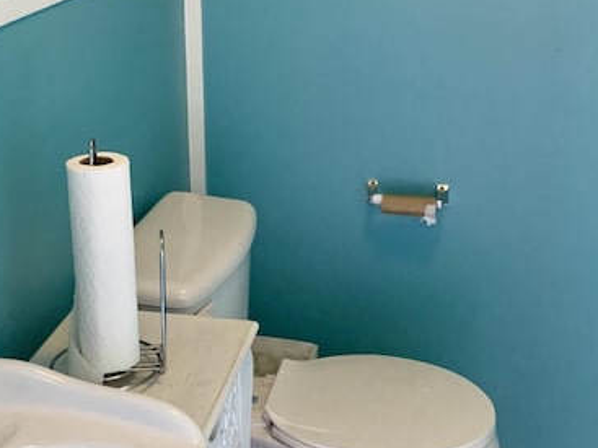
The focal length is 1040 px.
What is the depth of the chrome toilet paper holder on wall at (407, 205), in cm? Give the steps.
Edge pixels: (366, 199), (448, 203)
Physical size ≈ 17.8 cm
Size in the image = √((448 − 366)² + (203 − 199)²) = 82 px
Depth = focal length × physical size / size in the image = 1040 × 17.8 / 82 = 225.8 cm
